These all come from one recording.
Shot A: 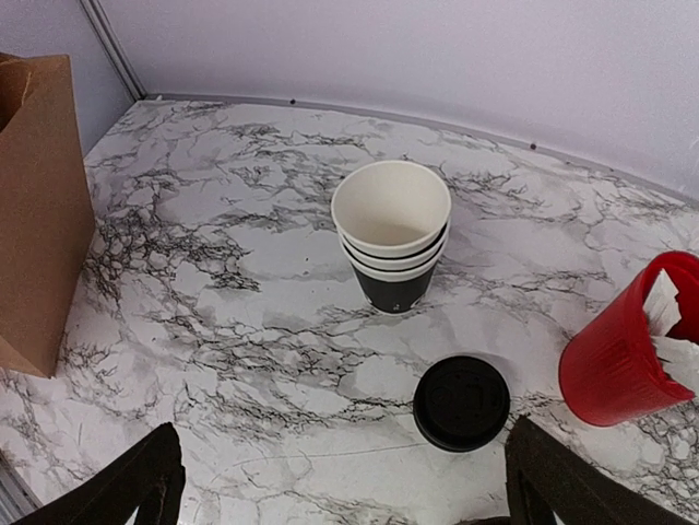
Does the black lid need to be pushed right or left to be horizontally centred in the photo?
left
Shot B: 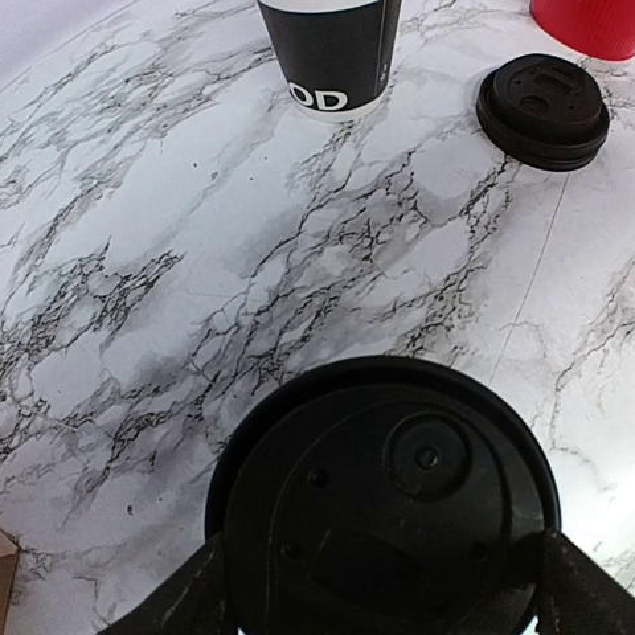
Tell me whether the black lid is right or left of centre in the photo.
right
